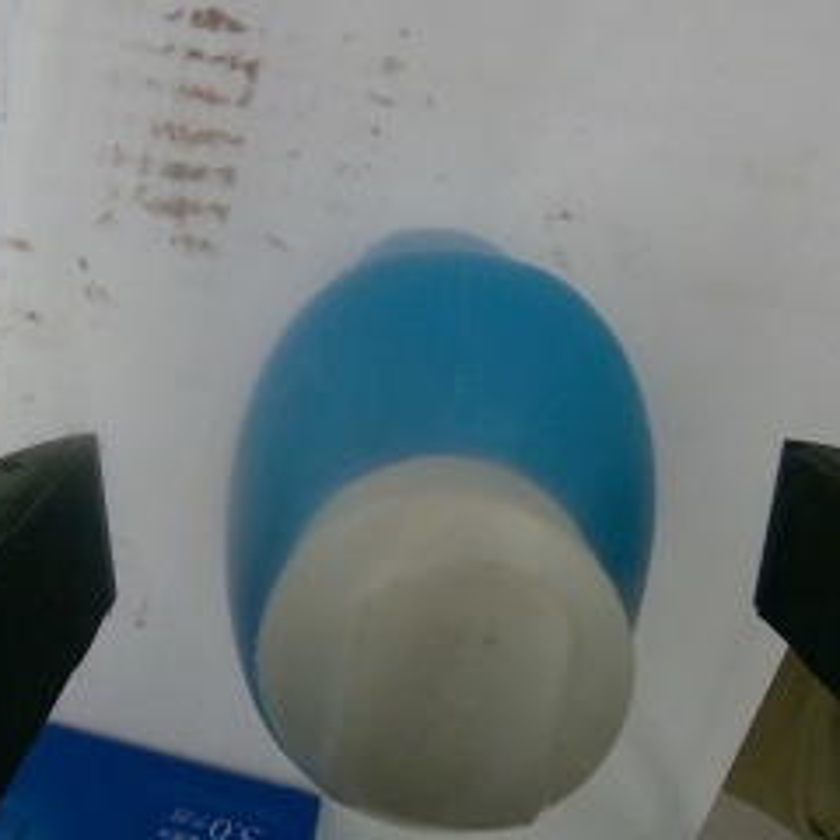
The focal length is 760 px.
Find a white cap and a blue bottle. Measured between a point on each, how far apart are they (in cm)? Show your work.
White cap: pixel (446, 656), depth ≈ 5.6 cm
Blue bottle: pixel (442, 498), depth ≈ 6.3 cm
Difference across the image ≈ 1.1 cm
Depth difference = 6.3 − 5.6 = 0.7 cm
Straight-line distance = √(difference across the image² + depth difference²) = √(1.1² + 0.7²) = 1.3 cm
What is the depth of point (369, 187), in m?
0.238
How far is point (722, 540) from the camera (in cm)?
25.4
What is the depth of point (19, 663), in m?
0.075
